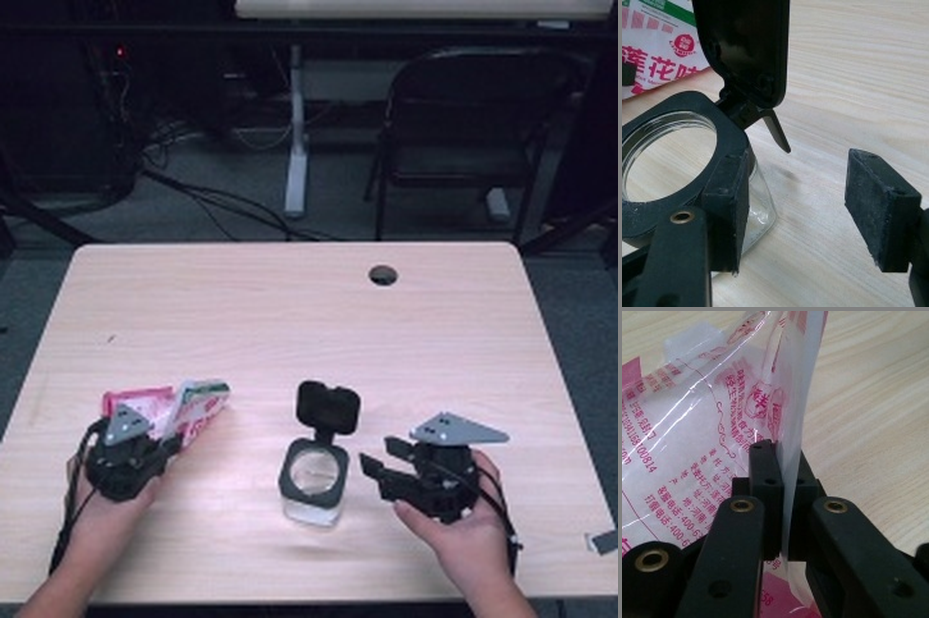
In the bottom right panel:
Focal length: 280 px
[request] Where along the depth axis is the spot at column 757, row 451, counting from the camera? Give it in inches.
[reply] The distance between the camera and the spot at column 757, row 451 comes out to 4.0 in.
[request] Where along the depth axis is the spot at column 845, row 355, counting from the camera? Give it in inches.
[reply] The distance between the camera and the spot at column 845, row 355 comes out to 7.7 in.
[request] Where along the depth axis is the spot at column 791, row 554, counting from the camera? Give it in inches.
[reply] The distance between the camera and the spot at column 791, row 554 comes out to 3.3 in.
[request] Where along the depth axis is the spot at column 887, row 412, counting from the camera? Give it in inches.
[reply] The distance between the camera and the spot at column 887, row 412 comes out to 6.8 in.
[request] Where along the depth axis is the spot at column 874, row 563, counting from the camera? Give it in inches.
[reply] The distance between the camera and the spot at column 874, row 563 comes out to 2.2 in.
